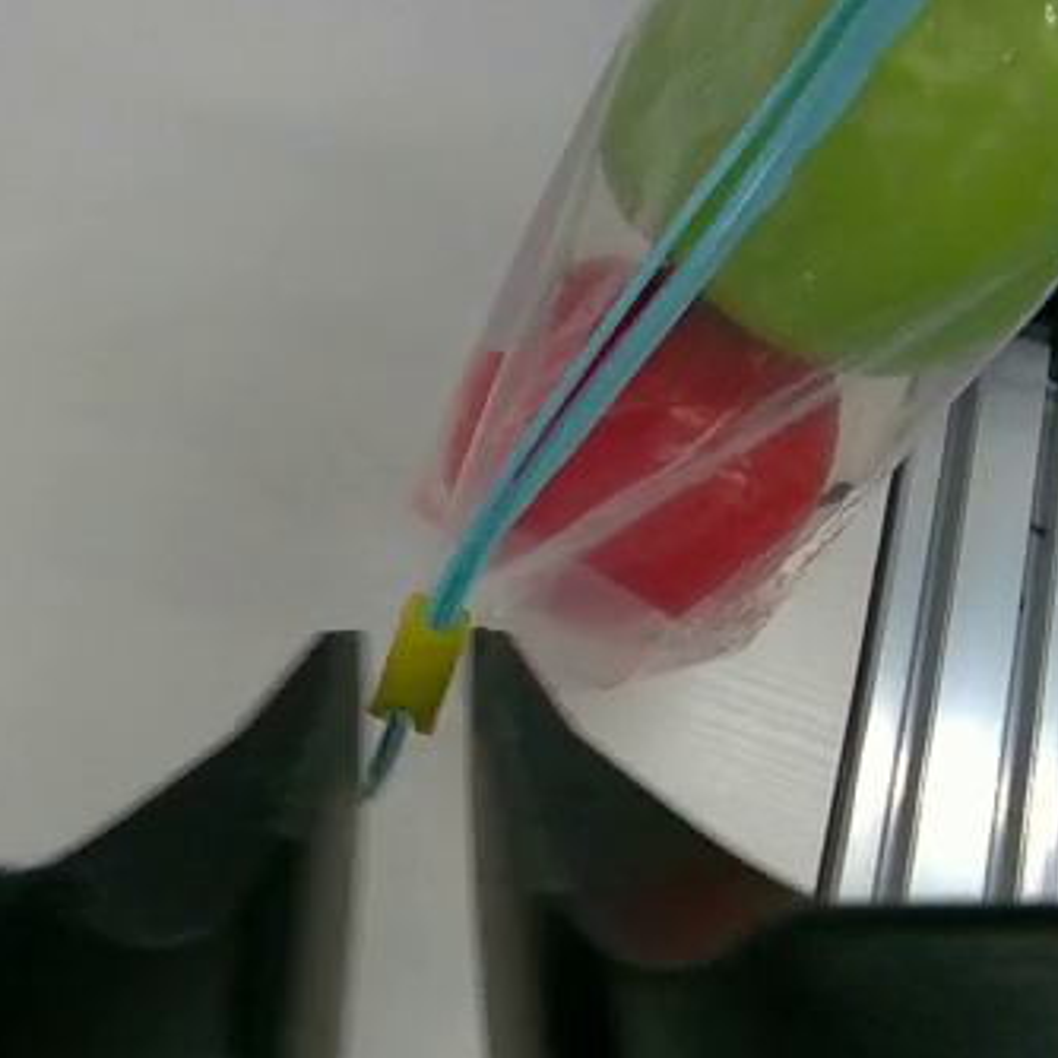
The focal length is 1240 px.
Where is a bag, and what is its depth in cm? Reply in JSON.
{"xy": [882, 99], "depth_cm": 17.4}
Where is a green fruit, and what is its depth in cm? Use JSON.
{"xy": [951, 194], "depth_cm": 17.6}
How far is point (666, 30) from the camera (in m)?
0.201
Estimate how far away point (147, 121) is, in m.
0.438
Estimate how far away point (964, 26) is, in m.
0.171
